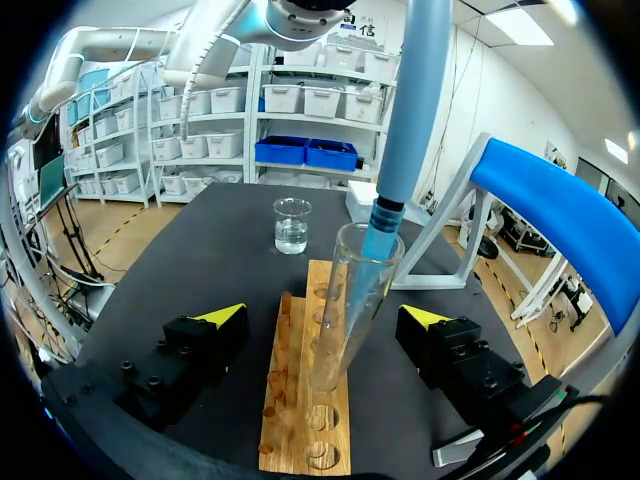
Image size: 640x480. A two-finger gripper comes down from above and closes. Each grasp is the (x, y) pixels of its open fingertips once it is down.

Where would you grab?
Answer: [[267, 220], [315, 222]]

